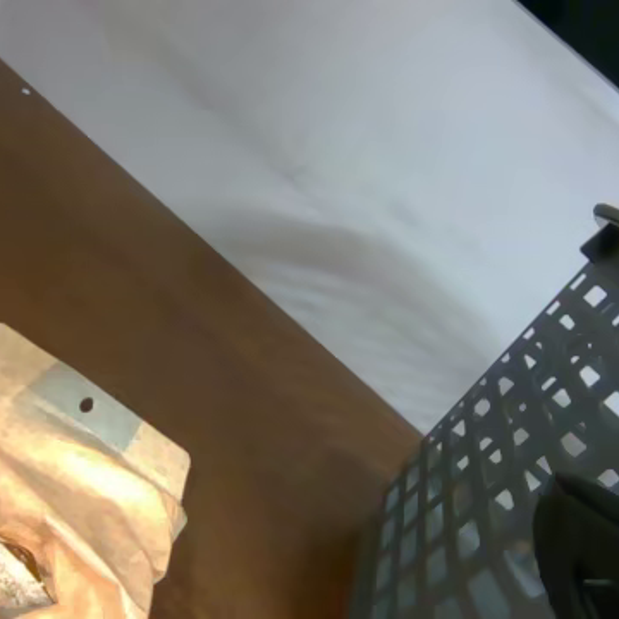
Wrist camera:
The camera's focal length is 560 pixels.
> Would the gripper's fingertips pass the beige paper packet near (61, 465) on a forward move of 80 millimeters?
no
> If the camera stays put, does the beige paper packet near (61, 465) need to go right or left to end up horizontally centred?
right
